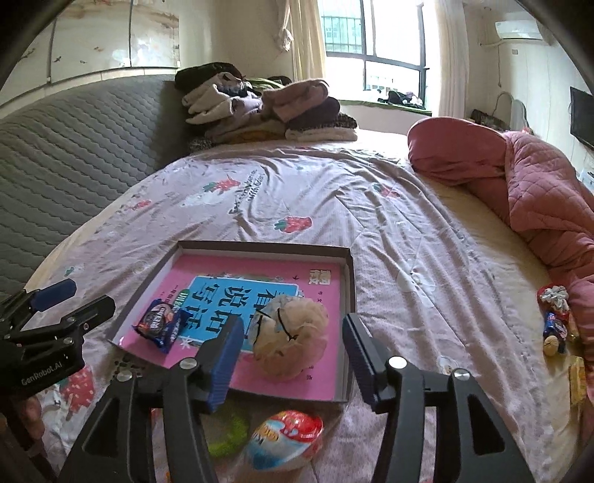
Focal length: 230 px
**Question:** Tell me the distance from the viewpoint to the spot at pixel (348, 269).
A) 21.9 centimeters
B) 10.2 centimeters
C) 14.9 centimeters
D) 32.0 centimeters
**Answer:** D

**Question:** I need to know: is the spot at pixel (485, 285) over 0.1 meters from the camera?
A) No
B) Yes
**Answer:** B

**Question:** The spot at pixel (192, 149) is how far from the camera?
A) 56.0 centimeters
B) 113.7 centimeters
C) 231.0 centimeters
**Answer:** B

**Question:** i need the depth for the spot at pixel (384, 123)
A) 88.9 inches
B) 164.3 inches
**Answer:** A

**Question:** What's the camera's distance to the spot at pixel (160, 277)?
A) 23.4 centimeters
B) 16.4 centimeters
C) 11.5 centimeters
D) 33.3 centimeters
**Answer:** D

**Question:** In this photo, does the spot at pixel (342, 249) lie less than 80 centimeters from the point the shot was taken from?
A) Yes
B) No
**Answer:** A

